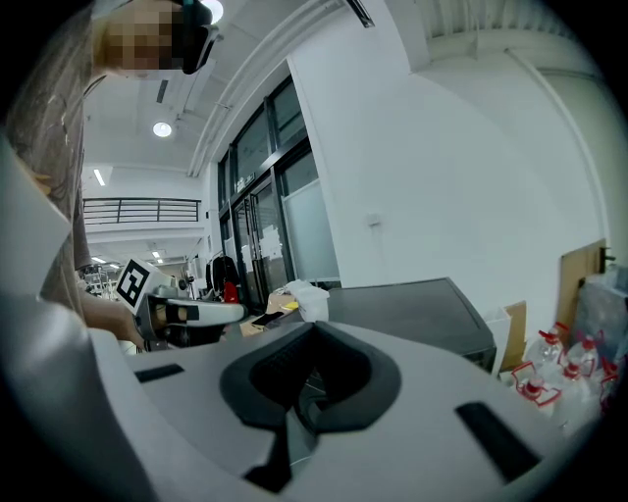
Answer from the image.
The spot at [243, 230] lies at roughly 2.9 m from the camera.
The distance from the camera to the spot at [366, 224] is 1.1 m.
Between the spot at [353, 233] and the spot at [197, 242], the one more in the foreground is the spot at [353, 233].
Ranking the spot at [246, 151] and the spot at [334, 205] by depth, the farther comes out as the spot at [246, 151].
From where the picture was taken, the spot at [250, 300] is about 2.9 m away.
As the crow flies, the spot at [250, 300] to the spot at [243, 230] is 1.5 m.
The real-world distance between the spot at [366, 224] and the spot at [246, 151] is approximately 3.3 m.
